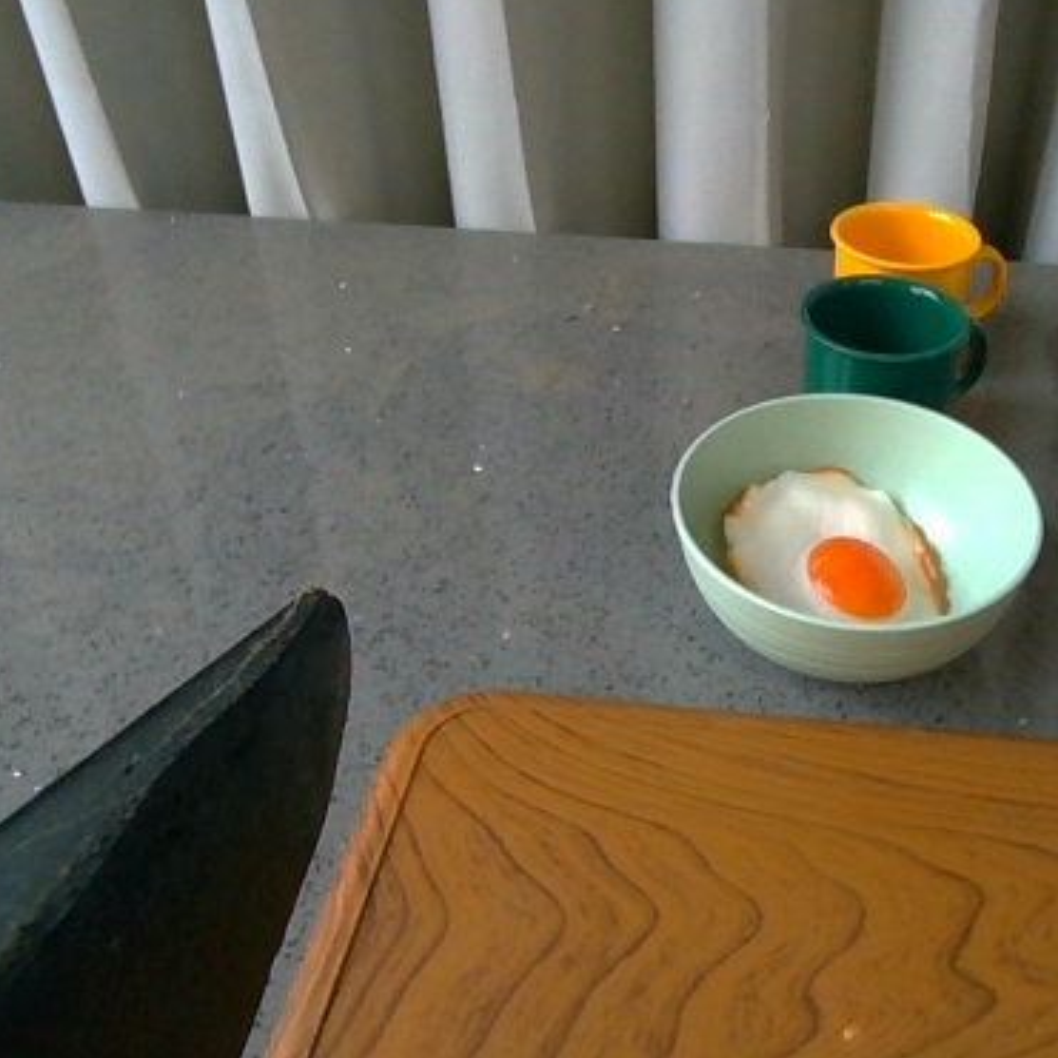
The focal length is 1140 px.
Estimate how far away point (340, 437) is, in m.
0.531
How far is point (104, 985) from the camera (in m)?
0.066
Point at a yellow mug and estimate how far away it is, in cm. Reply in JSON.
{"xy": [919, 240], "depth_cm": 61.2}
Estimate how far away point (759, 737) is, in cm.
37.2
